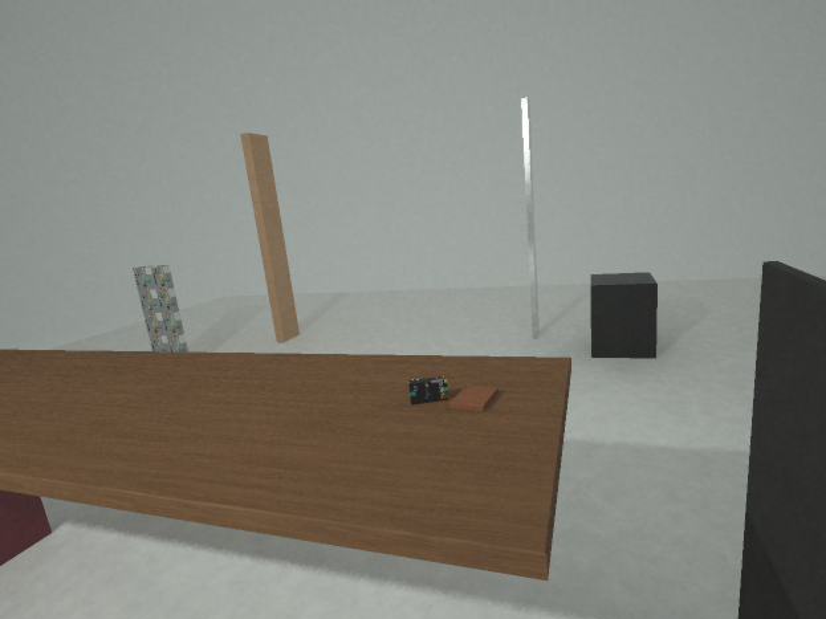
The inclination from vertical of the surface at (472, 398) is 89 degrees.
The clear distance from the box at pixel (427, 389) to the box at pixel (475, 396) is 1.4 centimetres.
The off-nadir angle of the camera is 78 degrees.
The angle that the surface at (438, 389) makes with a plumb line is 0 degrees.
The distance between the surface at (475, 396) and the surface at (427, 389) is 7.6 centimetres.
